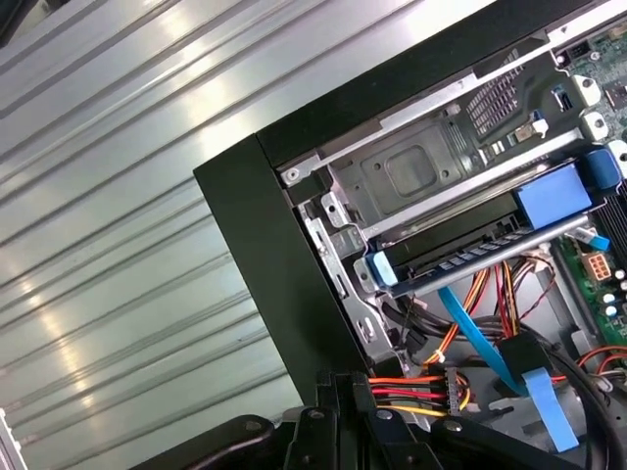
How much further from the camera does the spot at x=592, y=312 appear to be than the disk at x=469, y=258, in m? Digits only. 0.116
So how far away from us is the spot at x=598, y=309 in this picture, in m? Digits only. 0.298
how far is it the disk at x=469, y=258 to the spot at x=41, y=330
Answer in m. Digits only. 0.429
